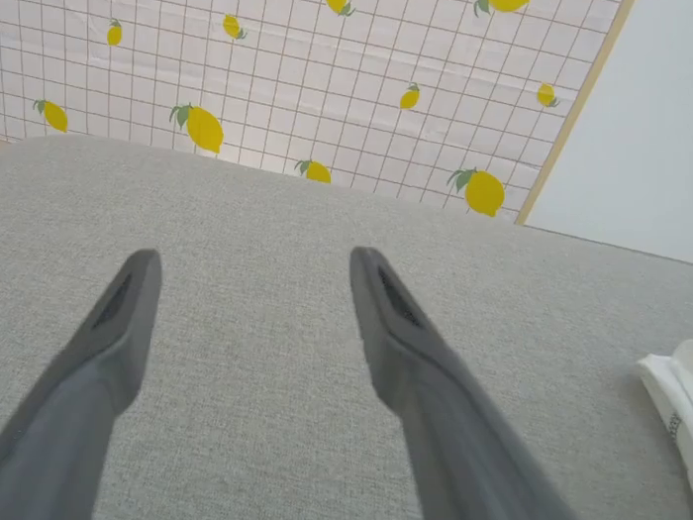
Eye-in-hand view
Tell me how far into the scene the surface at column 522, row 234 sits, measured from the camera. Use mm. The z-distance from the camera to the surface at column 522, row 234 is 522 mm.
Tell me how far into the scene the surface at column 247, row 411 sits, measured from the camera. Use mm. The z-distance from the camera to the surface at column 247, row 411 is 250 mm.
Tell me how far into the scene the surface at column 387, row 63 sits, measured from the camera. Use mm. The z-distance from the camera to the surface at column 387, row 63 is 938 mm.
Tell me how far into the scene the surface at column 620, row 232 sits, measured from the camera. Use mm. The z-distance from the camera to the surface at column 620, row 232 is 1334 mm.
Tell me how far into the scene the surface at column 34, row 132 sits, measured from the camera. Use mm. The z-distance from the camera to the surface at column 34, row 132 is 992 mm.
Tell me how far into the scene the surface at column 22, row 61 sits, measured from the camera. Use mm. The z-distance from the camera to the surface at column 22, row 61 is 903 mm.
